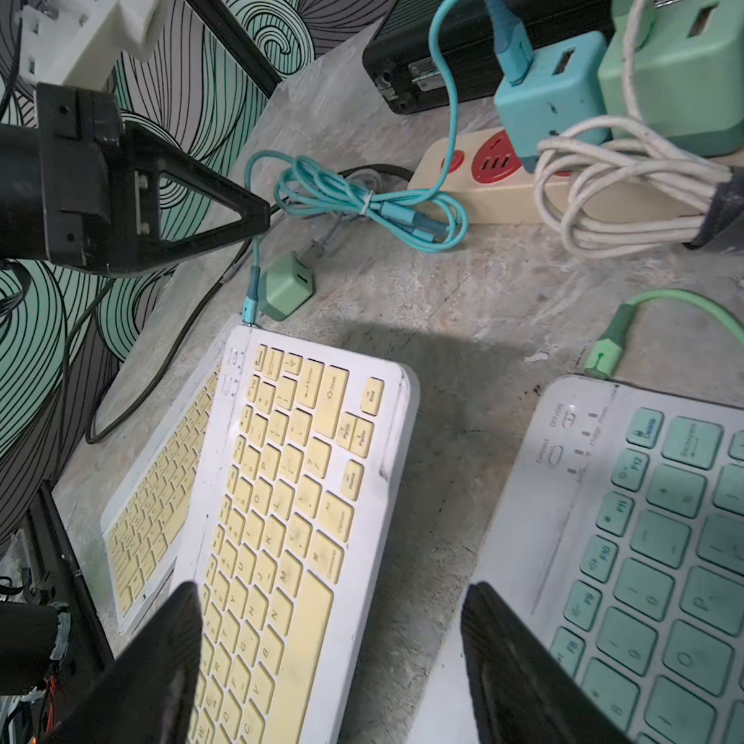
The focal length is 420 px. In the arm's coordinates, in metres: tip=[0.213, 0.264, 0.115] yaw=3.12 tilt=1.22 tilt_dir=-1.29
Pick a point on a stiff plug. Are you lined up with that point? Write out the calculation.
Stiff plug: pixel (250, 304)
Where the gripper would land if lowered vertically: (507, 649)
Offset right in the image ≈ -0.116 m
Offset up in the image ≈ 0.205 m
Image right, in the arm's axes = (cos(yaw), sin(yaw)) = (cos(3.12), sin(3.12)) = (-1.000, 0.022)
Image up, in the arm's axes = (-sin(yaw), cos(yaw)) = (-0.022, -1.000)
Move = offset right * image right + offset up * image up = -0.116 * (-1.000, 0.022) + 0.205 * (-0.022, -1.000) = (0.111, -0.208) m
New position = tip + move = (0.213, 0.264) + (0.111, -0.208) = (0.324, 0.056) m
Length of the move = sqrt(0.111^2 + (-0.208)^2) = 0.236 m
Lined up (within 0.02 m)? 0.236 >= 0.02, so no
